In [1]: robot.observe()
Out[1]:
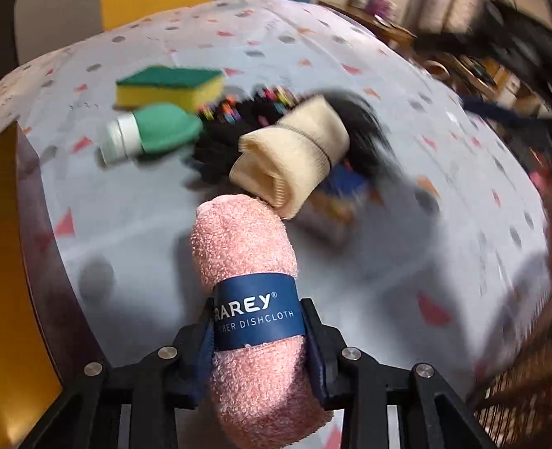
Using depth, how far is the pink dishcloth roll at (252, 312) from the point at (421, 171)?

Straight line: 24.9 cm.

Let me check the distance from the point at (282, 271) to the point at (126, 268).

Estimated: 10.1 cm.

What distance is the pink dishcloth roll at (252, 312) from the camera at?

Roughly 9.1 cm.

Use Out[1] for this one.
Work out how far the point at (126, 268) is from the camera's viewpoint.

Depth: 13.8 cm.

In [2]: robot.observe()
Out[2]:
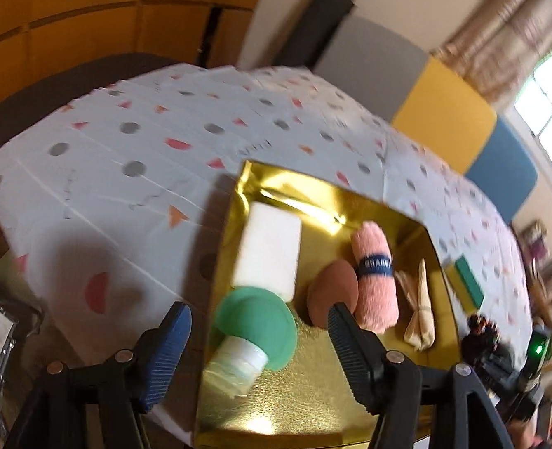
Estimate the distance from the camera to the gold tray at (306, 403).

About 18.0 cm from the camera.

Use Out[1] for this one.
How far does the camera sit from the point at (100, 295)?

It's 12.5 cm away.

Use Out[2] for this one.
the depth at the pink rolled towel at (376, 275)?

Depth: 24.7 cm.

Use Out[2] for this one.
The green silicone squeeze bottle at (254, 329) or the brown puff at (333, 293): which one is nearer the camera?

The green silicone squeeze bottle is nearer the lens.

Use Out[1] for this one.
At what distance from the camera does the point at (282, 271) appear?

Around 10.8 cm.

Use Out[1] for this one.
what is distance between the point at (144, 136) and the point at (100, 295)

Around 12.4 cm, point to point.

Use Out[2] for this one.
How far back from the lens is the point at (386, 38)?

About 74.0 cm from the camera.

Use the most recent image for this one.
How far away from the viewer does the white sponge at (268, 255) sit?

Depth: 23.7 cm.

